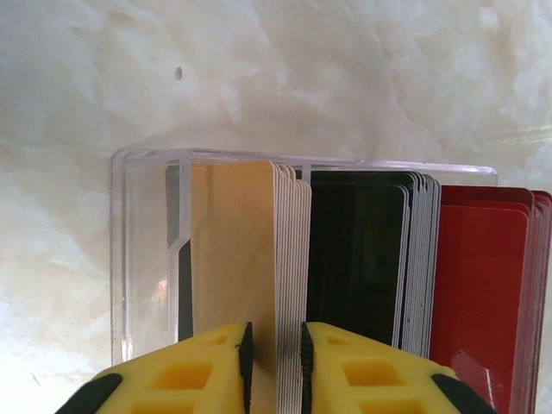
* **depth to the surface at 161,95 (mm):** 126
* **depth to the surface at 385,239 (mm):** 89
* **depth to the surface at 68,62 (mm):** 113
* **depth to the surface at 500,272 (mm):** 93
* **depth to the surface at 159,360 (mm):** 70
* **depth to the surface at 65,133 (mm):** 114
